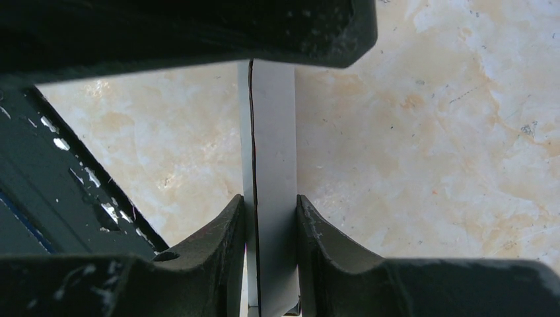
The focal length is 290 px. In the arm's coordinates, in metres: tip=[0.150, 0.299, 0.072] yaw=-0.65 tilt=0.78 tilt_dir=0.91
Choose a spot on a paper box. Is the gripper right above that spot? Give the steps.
Paper box: pixel (274, 145)
Spot straight below the gripper: (272, 199)
Error right in the image ~ 0.000 m
Error up in the image ~ 0.029 m
Image right, in the arm's axes = (cos(yaw), sin(yaw)) = (cos(-0.65), sin(-0.65)) = (0.796, -0.605)
Image up, in the arm's axes = (-sin(yaw), cos(yaw)) = (0.605, 0.796)
Move = error right * image right + error up * image up = 0.000 * (0.796, -0.605) + 0.029 * (0.605, 0.796) = (0.018, 0.023) m
New position = tip + move = (0.150, 0.299) + (0.018, 0.023) = (0.168, 0.322) m
Length of the move = sqrt(0.018**2 + 0.023**2) = 0.029 m
Lined up (within 0.02 m)? 0.029 >= 0.02, so no
